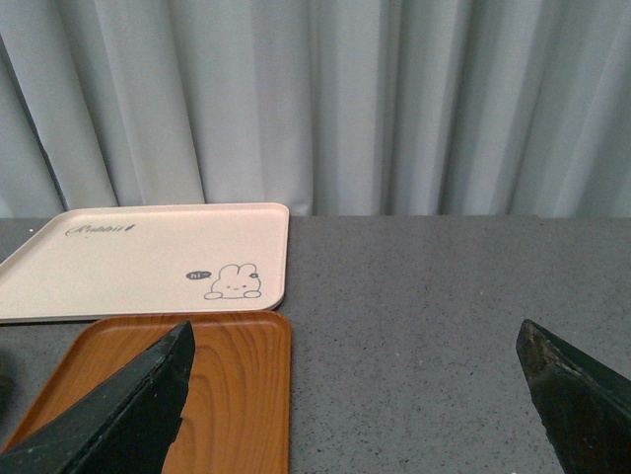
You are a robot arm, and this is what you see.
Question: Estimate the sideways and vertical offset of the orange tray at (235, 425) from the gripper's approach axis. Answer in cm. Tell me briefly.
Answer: Move 7.6 cm left and 22.6 cm down.

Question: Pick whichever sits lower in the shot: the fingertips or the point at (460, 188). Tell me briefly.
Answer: In the shot, the fingertips appear lower than the point at (460, 188).

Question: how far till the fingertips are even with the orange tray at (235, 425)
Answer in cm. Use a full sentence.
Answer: Measured along the approach axis, the fingertips are short of the orange tray at (235, 425) by 12.9 cm.

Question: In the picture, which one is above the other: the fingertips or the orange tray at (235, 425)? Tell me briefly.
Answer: In the picture, the fingertips are above the orange tray at (235, 425).

